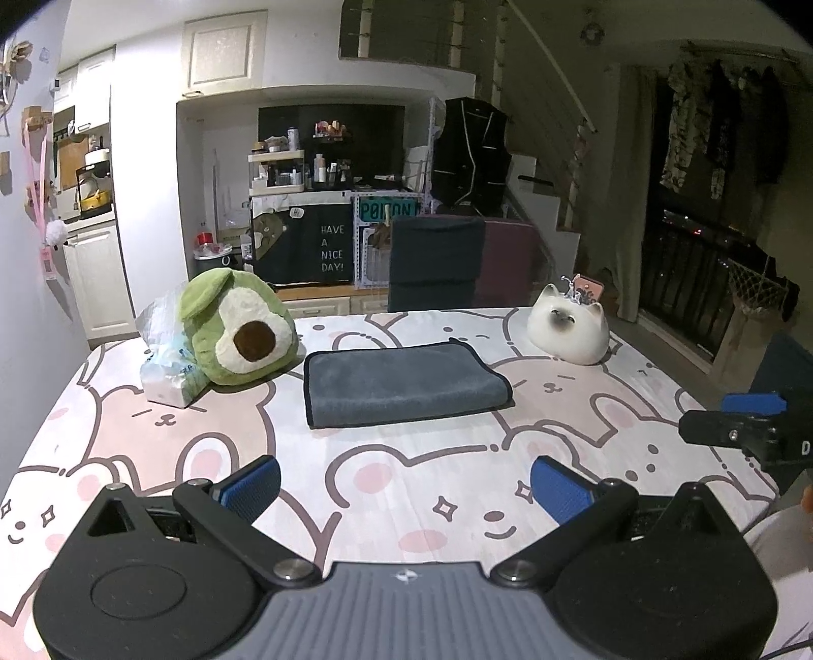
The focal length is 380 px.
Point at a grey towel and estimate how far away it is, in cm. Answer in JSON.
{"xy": [402, 385], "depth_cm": 56.6}
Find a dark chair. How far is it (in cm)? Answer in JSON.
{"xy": [437, 264], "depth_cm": 139.4}
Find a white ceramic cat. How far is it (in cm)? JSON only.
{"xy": [569, 330], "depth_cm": 64.7}
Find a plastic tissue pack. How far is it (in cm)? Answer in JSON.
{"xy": [165, 356], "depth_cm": 47.7}
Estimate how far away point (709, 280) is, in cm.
206.4
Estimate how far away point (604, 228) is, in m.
2.783
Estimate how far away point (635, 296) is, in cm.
266.2
